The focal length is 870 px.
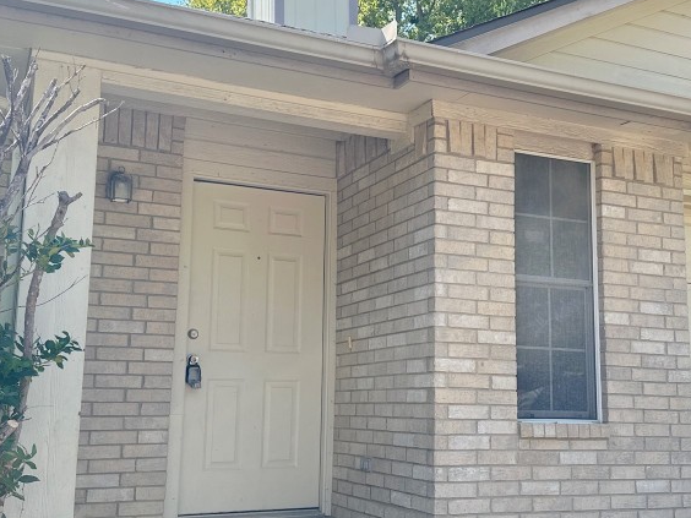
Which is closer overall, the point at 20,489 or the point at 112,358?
the point at 20,489

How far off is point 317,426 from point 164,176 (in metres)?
1.88

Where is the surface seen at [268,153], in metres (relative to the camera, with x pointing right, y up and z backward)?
(-0.50, 0.70, -5.78)

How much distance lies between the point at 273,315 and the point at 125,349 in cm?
104

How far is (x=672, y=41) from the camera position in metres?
5.82

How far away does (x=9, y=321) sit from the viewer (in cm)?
411

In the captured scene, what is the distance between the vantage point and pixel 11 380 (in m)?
3.35

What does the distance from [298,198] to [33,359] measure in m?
2.78

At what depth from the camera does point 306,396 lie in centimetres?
569

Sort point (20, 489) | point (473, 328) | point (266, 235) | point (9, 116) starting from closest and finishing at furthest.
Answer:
point (9, 116)
point (20, 489)
point (473, 328)
point (266, 235)

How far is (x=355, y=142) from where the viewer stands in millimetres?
5735

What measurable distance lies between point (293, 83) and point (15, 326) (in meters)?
1.83

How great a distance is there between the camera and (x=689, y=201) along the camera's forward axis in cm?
574

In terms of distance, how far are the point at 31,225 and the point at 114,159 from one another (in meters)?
1.23

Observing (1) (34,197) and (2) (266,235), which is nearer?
(1) (34,197)

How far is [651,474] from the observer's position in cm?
503

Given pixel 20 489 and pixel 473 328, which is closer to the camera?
pixel 20 489

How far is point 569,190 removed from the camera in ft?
17.3

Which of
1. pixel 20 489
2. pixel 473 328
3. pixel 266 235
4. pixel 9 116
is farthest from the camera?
pixel 266 235

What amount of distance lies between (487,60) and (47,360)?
2582 mm

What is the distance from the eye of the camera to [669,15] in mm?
5838

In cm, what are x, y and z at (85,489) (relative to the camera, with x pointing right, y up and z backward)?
(-144, -128, -485)

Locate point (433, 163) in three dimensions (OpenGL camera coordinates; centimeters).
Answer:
(48, 52, -476)
